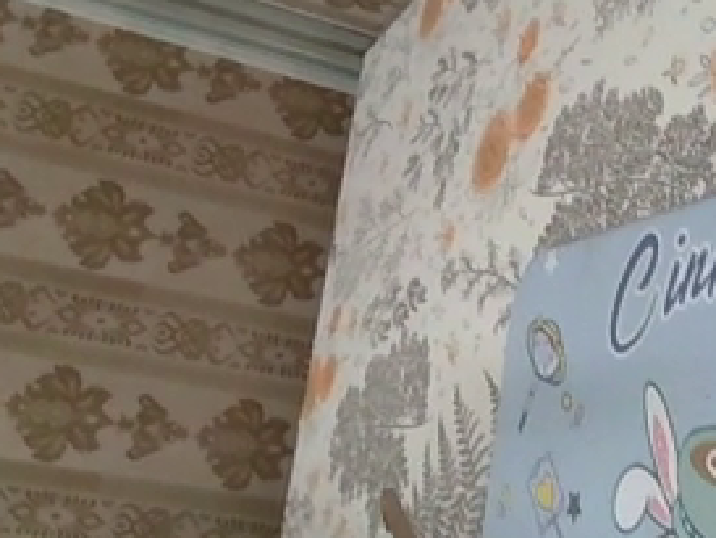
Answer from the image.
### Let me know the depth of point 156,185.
Maybe 81 cm.

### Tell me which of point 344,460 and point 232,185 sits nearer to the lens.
point 344,460

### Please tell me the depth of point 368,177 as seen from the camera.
Maybe 69 cm.

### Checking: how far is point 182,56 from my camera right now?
Point 182,56 sits about 83 cm away.

